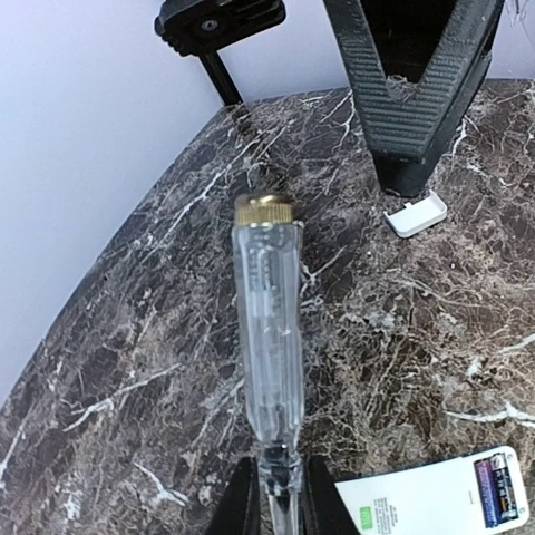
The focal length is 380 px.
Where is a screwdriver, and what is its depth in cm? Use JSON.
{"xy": [266, 334], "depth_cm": 8.1}
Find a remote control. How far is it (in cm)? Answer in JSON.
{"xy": [416, 507], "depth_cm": 18.8}
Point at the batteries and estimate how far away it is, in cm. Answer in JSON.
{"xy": [494, 486], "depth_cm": 17.8}
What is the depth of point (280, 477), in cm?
8.4
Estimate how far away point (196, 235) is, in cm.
48.1
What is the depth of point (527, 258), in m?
0.274
